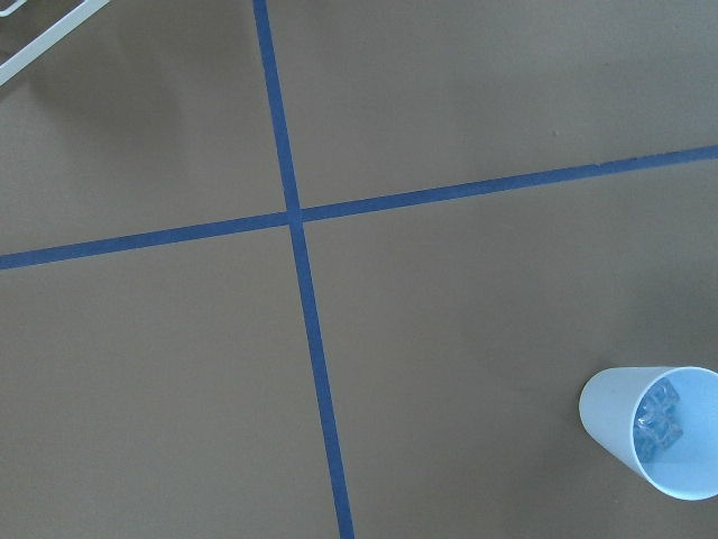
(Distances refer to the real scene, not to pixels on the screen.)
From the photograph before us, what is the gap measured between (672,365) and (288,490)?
30.5 cm

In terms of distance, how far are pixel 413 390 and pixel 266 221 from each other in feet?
0.538

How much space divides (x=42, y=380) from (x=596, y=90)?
46.3 cm

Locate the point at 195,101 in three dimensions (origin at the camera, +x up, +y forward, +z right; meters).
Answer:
(0.125, 0.382, -0.120)

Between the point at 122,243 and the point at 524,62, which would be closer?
the point at 122,243

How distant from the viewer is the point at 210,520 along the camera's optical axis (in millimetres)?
369

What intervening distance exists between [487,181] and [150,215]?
0.819ft

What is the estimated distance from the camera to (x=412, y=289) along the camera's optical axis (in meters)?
0.388

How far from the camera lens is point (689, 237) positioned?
1.336 feet

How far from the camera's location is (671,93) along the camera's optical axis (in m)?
0.412

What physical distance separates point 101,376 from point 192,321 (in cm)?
7.3

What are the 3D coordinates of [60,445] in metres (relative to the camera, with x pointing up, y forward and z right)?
(-0.120, 0.363, -0.209)

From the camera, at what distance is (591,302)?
39.8cm

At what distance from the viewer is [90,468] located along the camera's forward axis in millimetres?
364

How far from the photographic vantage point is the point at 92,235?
1.218 ft

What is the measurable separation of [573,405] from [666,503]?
0.346 ft

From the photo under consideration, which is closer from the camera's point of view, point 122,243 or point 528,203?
point 122,243

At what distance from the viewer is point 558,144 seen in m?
0.403

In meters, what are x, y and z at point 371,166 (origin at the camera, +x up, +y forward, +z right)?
(0.079, 0.390, 0.009)

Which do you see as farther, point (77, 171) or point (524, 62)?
point (524, 62)

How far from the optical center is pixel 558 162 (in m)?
0.402
